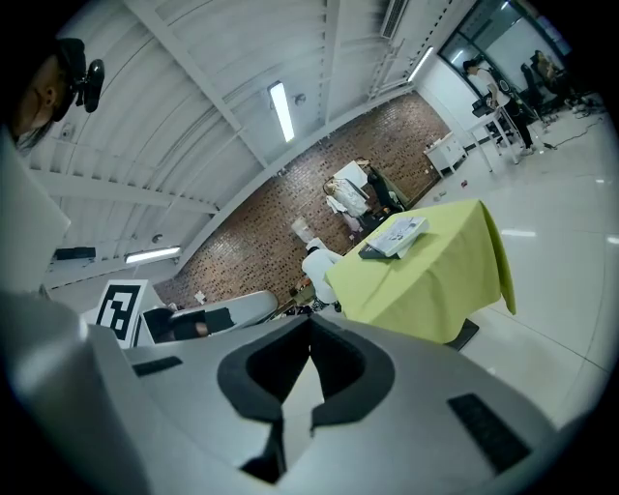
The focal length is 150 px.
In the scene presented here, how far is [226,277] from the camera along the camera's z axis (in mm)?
3248

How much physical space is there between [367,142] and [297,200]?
2.146 metres

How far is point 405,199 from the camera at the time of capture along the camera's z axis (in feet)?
7.734

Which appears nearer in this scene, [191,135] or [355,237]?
[191,135]

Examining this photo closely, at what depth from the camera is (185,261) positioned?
3.181 meters

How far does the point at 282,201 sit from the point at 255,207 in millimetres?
622

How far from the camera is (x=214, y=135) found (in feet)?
5.173

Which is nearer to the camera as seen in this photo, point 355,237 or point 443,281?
point 443,281

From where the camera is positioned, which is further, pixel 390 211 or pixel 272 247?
pixel 272 247

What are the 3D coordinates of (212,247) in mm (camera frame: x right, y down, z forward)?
(-2347, 42, 3186)

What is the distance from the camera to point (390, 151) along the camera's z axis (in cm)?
282.7

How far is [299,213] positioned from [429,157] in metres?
3.585

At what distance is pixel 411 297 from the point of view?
0.328 m

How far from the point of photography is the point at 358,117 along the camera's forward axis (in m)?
2.803

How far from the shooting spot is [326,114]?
8.274 ft

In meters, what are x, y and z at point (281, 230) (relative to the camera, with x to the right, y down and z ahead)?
(-0.575, -0.316, 3.090)

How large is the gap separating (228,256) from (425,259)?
11.845ft

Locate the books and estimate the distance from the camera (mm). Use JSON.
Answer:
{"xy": [397, 236], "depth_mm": 503}
